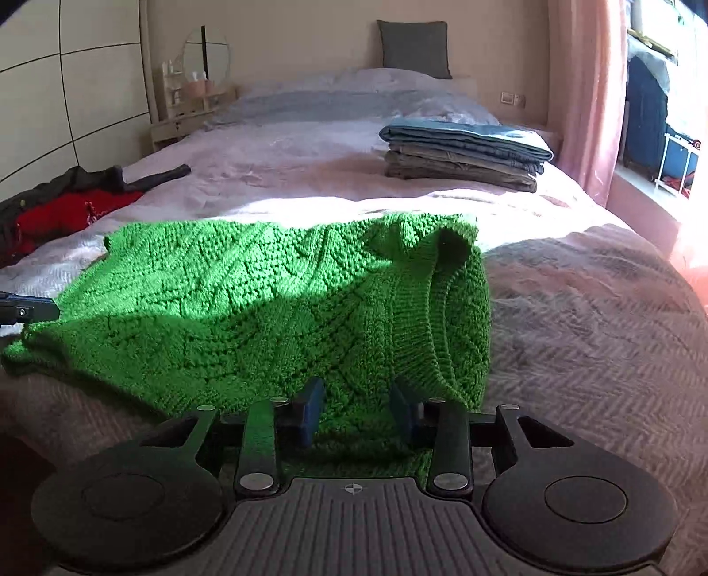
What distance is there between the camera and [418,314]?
0.195 m

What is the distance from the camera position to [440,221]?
28.1 centimetres

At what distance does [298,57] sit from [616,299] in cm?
221.3

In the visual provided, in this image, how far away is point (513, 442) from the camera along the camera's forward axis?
0.068 metres

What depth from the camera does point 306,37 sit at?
1570 mm

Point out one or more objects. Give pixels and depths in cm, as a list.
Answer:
- herringbone blanket (598, 319): 21.1 cm

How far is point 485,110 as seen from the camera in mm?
1254

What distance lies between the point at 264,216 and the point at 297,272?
0.723 ft

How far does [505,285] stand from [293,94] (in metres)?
1.603

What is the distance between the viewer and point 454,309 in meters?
0.212

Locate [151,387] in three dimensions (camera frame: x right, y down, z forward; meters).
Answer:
(-0.107, 0.042, 0.149)

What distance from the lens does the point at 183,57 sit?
1.652 m

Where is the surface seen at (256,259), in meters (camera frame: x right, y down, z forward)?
(-0.084, -0.042, 0.278)

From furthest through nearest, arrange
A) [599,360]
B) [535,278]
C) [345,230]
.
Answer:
[345,230], [535,278], [599,360]

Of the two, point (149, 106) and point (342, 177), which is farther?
point (149, 106)

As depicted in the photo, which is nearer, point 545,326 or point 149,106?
point 545,326

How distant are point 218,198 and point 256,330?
1.416 ft

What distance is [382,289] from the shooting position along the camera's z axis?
0.739ft
